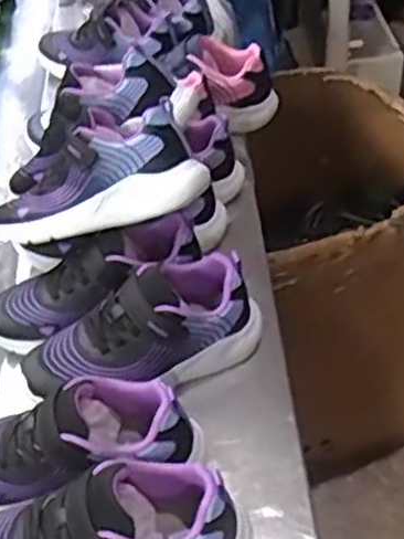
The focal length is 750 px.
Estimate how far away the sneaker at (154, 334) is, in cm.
65.4
